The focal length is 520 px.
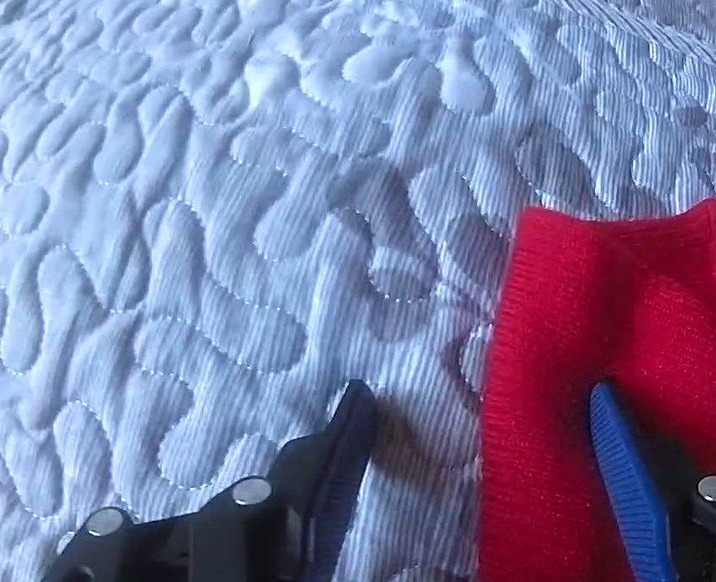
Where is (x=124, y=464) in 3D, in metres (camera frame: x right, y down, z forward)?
(-0.063, 0.045, 0.122)

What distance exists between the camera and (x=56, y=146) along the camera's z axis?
0.164 meters

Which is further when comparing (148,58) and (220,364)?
(148,58)

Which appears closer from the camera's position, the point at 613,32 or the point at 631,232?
the point at 631,232

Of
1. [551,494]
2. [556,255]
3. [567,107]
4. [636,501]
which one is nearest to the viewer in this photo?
[636,501]

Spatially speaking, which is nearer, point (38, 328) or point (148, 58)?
point (38, 328)

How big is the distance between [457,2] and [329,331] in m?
0.139

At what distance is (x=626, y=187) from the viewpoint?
0.483 feet

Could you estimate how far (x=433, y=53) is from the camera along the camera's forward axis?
0.170 m

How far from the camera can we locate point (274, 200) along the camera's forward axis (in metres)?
0.149

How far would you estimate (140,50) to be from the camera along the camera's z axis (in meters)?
0.180

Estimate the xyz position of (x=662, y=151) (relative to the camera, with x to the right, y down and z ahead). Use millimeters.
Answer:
(102, -48, 150)

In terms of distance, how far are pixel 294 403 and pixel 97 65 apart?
15.7 cm

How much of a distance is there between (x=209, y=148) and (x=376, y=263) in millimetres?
67

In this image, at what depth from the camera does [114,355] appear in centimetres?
13.3

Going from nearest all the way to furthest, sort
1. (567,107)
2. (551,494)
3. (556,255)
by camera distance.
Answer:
(551,494), (556,255), (567,107)

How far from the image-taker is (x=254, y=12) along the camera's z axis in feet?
0.601

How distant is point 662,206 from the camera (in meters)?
0.145

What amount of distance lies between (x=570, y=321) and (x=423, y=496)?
2.22 inches

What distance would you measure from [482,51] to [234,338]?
12.9 cm

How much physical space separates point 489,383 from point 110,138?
0.146 metres

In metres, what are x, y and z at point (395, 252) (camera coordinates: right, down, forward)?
(0.010, -0.010, 0.140)

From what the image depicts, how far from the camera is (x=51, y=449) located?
124mm
